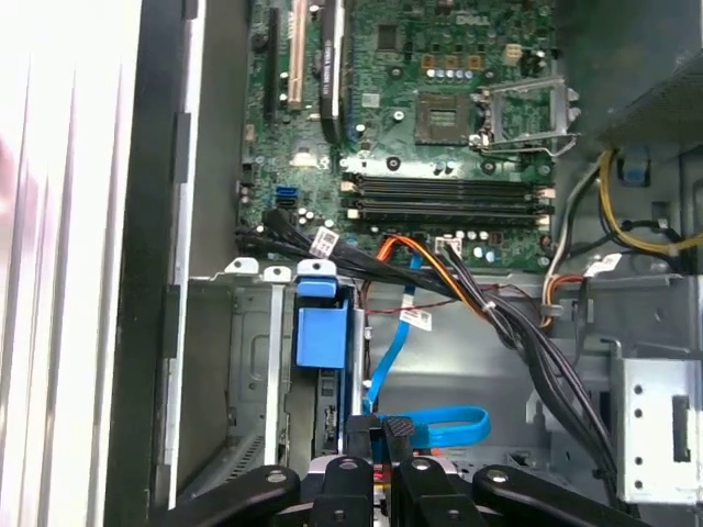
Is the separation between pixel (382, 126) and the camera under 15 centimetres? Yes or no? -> No
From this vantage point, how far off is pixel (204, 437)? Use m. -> 0.275
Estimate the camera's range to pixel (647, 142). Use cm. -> 31.4
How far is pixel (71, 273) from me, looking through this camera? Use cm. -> 35.9
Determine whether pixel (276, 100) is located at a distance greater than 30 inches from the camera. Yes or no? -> No
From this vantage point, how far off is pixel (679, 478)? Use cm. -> 18.4
